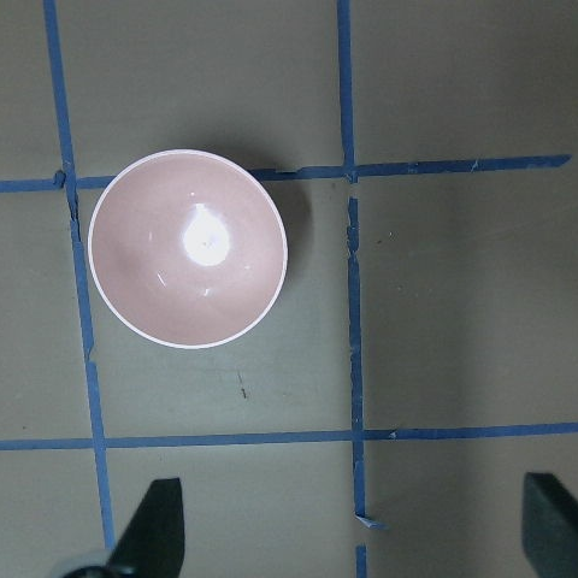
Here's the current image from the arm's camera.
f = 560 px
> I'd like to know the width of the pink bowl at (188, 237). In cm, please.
I'd estimate 14.8 cm.
